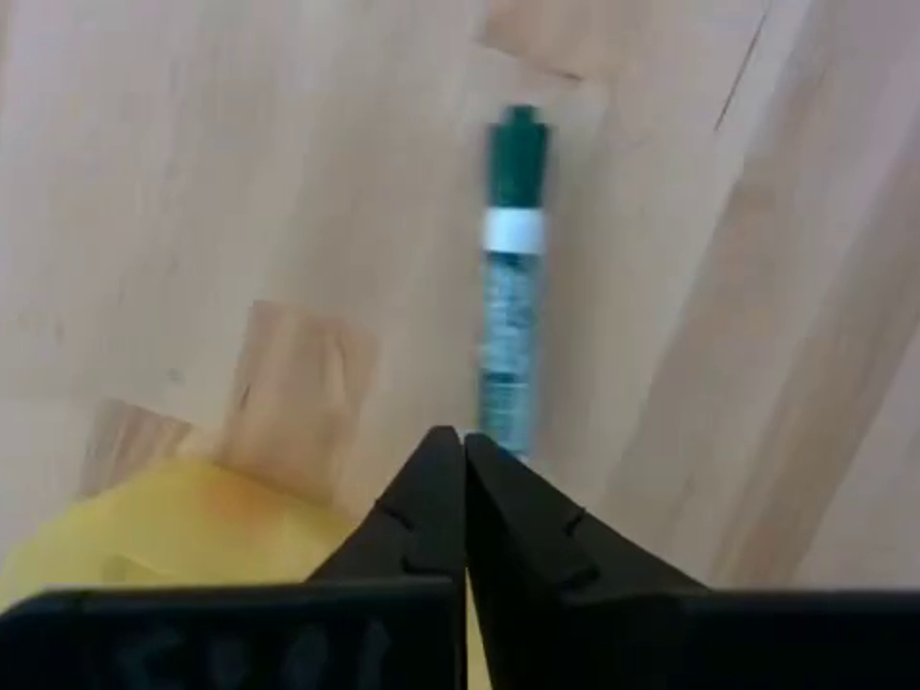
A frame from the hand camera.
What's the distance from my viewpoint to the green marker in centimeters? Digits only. 18.7
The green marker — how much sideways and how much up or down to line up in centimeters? right: 2.0, then up: 0.9
